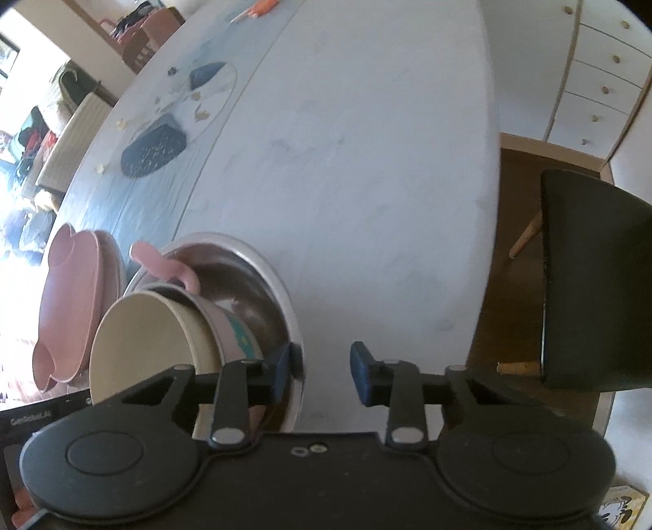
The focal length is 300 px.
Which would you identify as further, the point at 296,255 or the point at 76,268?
the point at 76,268

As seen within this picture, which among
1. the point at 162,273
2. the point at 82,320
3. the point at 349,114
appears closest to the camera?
the point at 162,273

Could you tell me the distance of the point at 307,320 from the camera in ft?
0.742

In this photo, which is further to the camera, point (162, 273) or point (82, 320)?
point (82, 320)

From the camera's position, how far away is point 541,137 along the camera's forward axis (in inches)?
32.13

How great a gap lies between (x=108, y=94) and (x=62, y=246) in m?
2.044

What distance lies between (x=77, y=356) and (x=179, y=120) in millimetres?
366

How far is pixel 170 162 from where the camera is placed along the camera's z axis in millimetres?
353

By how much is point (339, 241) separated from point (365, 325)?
0.225ft

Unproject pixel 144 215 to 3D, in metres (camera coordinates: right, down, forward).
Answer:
(-0.226, -0.080, 0.339)

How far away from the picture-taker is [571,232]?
423 mm

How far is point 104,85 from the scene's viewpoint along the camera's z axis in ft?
4.816

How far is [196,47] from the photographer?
47.8 cm

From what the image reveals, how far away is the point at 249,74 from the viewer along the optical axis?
1.174 feet

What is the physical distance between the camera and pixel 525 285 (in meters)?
0.817

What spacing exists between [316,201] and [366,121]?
0.097 m

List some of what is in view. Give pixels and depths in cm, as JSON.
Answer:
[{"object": "cream bowl", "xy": [143, 347], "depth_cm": 16.4}]

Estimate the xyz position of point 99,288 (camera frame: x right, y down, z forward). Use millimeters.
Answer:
(-243, 11, 270)
